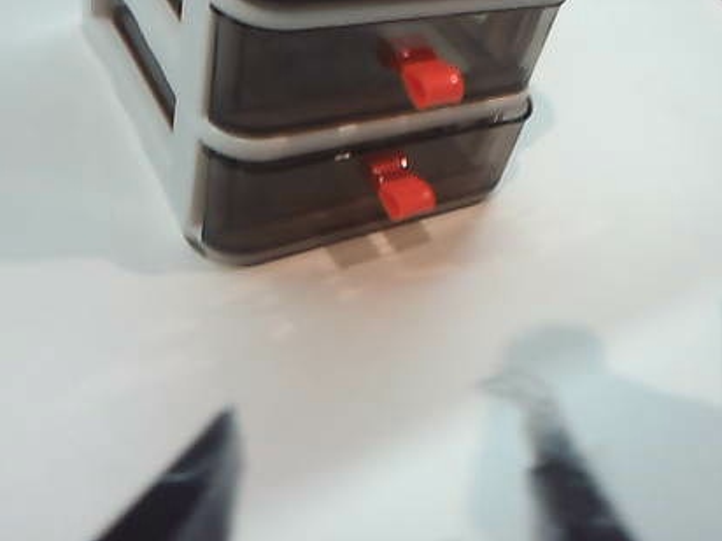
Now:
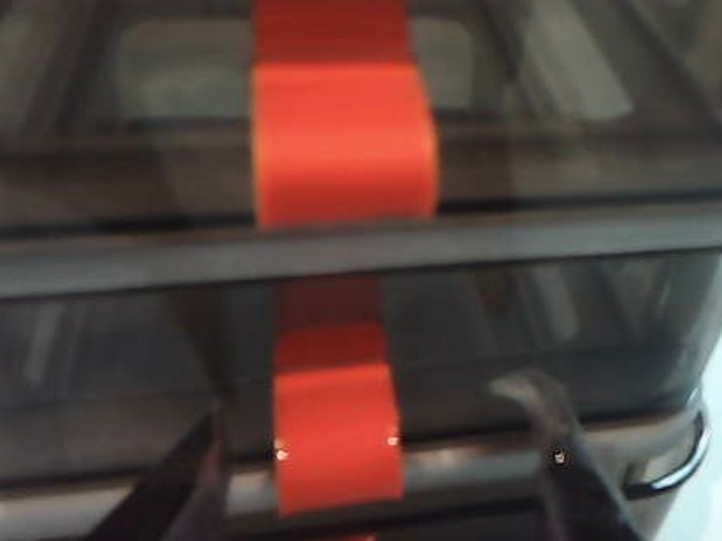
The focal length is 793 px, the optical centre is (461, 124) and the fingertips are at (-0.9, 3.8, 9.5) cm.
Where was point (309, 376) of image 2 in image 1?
[417, 63]
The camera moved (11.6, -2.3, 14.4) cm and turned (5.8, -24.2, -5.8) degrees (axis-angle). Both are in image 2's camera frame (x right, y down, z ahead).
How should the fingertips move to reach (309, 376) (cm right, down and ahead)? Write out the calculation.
Same point in image 1: (417, 63)
Lens distortion: small
With the camera's turn undone = (417, 63) rotated by (-5.8, 24.2, 5.8) degrees = (768, 157)
Shift in x = 768 - 309 = 459 px
Pixels from centre = 768 - 461 = 307 px
Depth = (focal length * move right - pixels from centre * move ahead) / shift = (793 * 11.6 - 307 * 14.4) / 459 = (9198.8 - 4420.8) / 459 = 4778 / 459 = 10.4 cm
Right of the camera = (x - centre x) * depth / focal length = (309 - 461) * 10.4 / 793 = -2.0 cm
Down from the camera = (y - centre y) * depth / focal length = (376 - 124) * 10.4 / 793 = 3.3 cm
Offset = (right, down, depth) - fingertips = (-2.0, 3.3, 10.4) - (-0.9, 3.8, 9.5) = (-1.1, -0.5, 0.9) cm
Between the fingers? maybe
